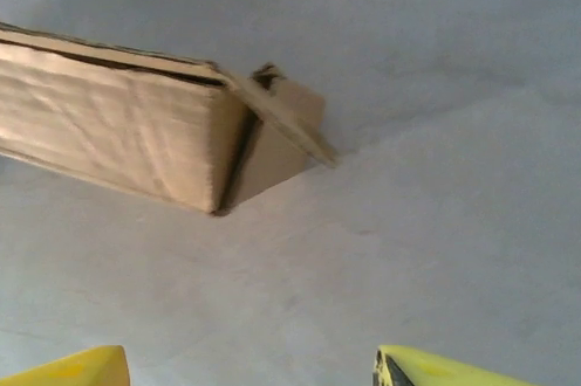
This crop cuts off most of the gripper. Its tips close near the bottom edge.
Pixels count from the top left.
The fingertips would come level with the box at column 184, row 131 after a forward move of 7.7 cm.
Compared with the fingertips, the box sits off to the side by 2.1 cm left.
